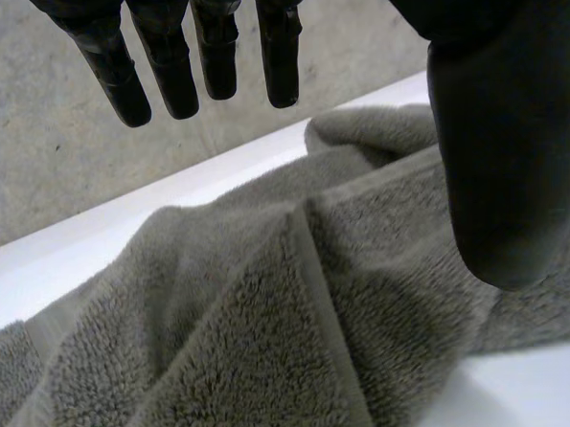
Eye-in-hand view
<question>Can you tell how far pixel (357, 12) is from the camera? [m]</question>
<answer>Roughly 0.671 metres</answer>
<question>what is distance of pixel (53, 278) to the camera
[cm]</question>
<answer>Roughly 39.4 centimetres</answer>
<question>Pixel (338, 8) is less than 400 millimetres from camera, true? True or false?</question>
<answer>False</answer>
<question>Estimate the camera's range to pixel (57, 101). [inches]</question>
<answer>Roughly 20.8 inches</answer>
